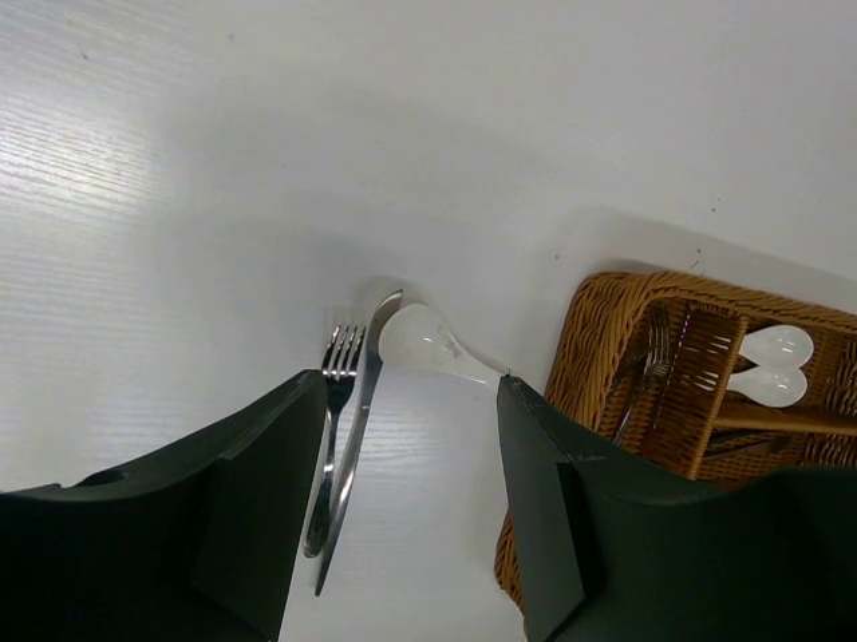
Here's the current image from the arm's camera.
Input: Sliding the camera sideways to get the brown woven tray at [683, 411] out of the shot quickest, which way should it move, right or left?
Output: left
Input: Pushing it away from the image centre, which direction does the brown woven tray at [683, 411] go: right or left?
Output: right
